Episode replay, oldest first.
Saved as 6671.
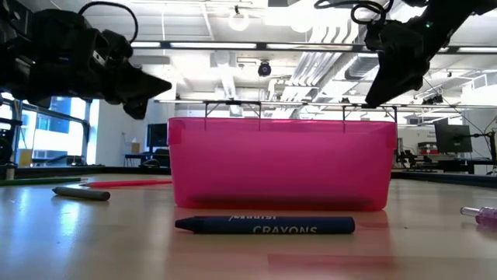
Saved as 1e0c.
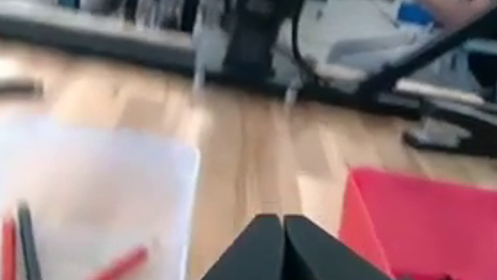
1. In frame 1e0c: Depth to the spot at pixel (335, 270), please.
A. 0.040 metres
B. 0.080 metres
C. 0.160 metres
B. 0.080 metres
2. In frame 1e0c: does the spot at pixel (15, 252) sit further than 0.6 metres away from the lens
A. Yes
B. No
B. No
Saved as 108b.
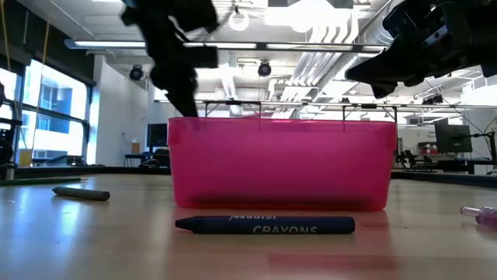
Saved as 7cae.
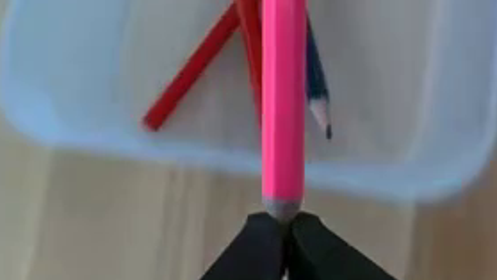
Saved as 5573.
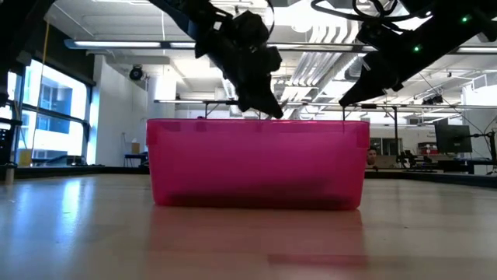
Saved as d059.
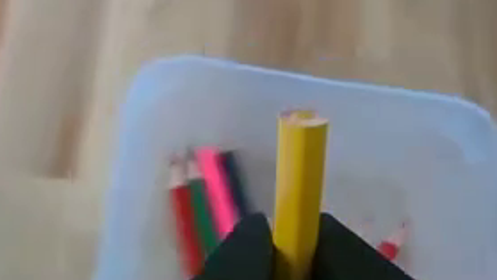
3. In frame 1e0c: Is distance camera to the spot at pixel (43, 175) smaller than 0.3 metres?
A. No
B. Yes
A. No
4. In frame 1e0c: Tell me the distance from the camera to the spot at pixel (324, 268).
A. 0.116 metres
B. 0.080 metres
B. 0.080 metres
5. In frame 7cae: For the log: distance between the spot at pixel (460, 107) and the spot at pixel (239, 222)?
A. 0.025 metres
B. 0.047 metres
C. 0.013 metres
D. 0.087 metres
D. 0.087 metres
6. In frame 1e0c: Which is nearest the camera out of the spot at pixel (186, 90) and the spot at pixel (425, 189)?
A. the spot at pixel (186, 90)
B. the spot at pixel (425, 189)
B. the spot at pixel (425, 189)
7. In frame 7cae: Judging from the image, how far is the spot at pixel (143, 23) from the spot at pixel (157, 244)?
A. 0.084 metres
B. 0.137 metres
A. 0.084 metres
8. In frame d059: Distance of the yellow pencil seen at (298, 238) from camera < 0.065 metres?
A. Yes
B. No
B. No
